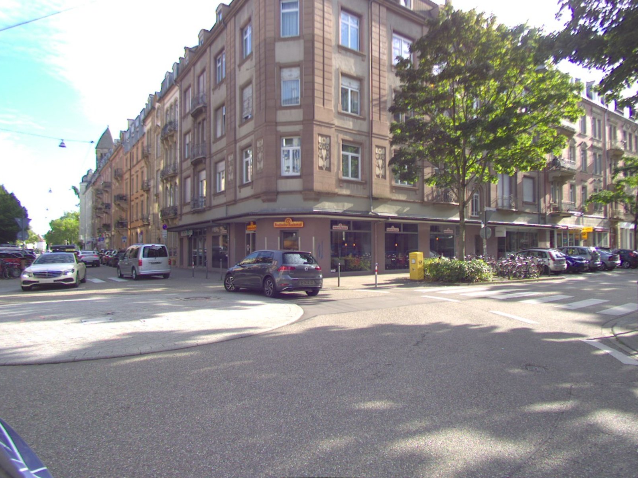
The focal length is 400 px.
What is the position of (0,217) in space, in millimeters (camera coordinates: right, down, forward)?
(-56173, -3648, 70475)

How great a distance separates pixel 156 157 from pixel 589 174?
140 feet

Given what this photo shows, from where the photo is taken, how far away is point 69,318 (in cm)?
782

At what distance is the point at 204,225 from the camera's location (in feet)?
81.2

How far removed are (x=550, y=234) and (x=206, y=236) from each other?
92.7 ft

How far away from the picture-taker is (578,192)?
3703 cm

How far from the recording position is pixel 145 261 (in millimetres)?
19611

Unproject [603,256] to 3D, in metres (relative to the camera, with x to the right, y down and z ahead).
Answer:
(18.86, 1.12, 26.29)

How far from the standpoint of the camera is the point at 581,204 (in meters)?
37.4

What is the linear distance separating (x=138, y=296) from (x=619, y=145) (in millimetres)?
47835

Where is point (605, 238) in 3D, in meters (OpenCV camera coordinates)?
(32.17, -0.10, 44.45)

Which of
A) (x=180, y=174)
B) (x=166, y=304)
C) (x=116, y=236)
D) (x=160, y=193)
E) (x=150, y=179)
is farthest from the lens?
(x=116, y=236)

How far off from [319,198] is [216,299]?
397 inches

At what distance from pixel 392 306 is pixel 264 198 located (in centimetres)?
1164

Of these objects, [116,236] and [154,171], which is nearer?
[154,171]

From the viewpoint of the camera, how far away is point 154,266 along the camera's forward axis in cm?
1982

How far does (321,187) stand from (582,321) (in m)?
13.5

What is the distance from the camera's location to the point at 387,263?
23.4 meters

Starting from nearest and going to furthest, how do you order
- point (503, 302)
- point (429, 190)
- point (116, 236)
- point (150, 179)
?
point (503, 302)
point (429, 190)
point (150, 179)
point (116, 236)

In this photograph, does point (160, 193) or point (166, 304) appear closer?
point (166, 304)

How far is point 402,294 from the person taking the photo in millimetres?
13505

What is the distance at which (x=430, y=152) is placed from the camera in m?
16.9
